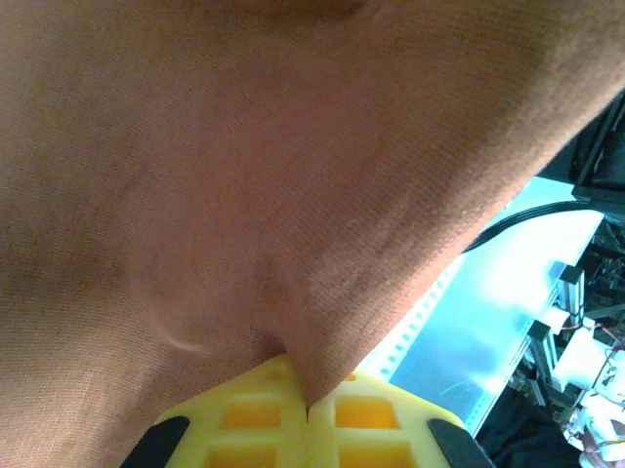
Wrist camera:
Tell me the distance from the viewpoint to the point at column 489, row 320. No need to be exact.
48 cm.

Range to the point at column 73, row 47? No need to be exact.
9 cm.

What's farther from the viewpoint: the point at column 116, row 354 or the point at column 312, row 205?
The point at column 116, row 354.

